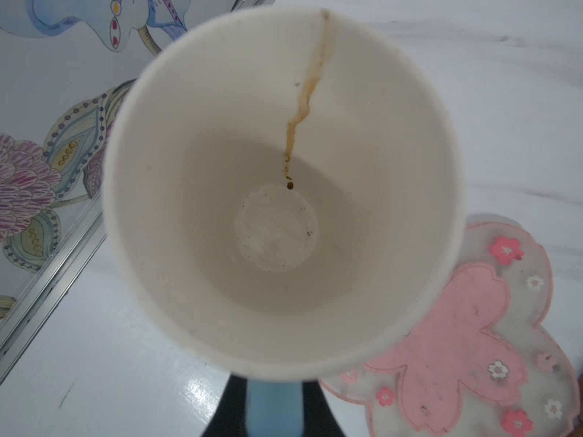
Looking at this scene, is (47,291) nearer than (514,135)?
No

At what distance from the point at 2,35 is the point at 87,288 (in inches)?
5.72

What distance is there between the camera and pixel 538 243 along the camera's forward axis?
6.55 inches

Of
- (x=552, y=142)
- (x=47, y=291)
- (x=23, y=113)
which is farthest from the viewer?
(x=47, y=291)

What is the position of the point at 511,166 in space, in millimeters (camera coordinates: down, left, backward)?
(-32, -143, -172)

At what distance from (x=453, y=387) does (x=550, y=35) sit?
23.1 centimetres

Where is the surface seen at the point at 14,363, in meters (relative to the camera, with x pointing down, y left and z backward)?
(0.097, 0.198, -0.162)

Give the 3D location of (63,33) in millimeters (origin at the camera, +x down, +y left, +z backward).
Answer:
(-107, 141, -137)

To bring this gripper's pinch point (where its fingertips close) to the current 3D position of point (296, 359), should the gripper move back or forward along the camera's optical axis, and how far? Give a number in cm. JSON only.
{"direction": "back", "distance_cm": 4.0}

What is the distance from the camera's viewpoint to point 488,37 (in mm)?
184

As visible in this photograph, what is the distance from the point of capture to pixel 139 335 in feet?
0.522

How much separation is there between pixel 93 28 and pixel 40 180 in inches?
4.39

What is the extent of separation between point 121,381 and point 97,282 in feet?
0.209

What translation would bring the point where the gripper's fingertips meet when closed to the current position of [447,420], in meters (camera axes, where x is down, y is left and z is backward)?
(0.061, -0.099, -0.059)

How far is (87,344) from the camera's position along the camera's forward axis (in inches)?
6.23

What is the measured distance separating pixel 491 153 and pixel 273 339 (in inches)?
7.40

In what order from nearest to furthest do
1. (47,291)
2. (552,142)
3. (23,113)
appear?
(23,113)
(552,142)
(47,291)

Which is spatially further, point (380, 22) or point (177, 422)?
point (380, 22)

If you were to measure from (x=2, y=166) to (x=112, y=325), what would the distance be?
123mm

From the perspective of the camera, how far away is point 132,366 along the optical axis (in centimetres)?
15.7

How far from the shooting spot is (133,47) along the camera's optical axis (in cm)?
17.8

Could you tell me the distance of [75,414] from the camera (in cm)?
15.3

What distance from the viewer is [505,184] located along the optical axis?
0.171 m

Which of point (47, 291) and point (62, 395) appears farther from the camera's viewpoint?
point (47, 291)

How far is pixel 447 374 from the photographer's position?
0.513 ft

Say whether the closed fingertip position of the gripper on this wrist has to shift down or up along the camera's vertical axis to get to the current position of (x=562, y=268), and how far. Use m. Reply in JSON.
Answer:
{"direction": "up", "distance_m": 0.020}

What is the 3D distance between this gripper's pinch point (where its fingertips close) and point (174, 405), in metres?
0.110
